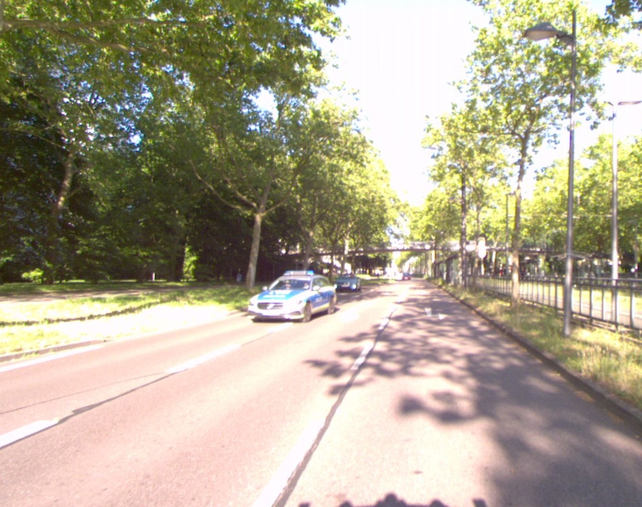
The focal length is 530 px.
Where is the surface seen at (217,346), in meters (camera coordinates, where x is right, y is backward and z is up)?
(-2.26, -12.65, -2.18)

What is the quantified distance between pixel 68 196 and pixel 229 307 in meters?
14.2

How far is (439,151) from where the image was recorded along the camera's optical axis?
28.4 meters

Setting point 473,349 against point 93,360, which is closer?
point 473,349

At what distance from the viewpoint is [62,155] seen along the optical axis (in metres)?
31.5

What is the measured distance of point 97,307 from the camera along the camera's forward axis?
19.3m

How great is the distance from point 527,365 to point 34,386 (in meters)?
7.89

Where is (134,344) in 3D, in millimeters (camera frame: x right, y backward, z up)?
(-4323, -13507, -2229)

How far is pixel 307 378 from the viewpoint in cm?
860

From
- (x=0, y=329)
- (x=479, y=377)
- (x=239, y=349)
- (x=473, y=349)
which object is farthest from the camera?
(x=0, y=329)

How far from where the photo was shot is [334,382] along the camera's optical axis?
8.05 metres

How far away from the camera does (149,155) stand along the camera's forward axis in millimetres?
43427

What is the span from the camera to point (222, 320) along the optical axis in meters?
19.3

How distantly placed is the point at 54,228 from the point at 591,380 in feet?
92.7

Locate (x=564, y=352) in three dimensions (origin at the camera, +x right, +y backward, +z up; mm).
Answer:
(4164, -8285, -1671)

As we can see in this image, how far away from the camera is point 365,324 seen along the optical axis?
16.3 meters

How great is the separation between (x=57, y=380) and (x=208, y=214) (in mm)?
36533

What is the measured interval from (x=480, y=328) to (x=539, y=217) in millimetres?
53518

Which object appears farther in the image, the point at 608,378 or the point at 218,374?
the point at 218,374

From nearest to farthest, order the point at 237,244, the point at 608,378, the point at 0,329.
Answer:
1. the point at 608,378
2. the point at 0,329
3. the point at 237,244

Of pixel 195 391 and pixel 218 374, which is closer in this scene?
pixel 195 391

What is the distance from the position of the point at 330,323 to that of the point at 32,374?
898 centimetres

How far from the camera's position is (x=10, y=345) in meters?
12.0
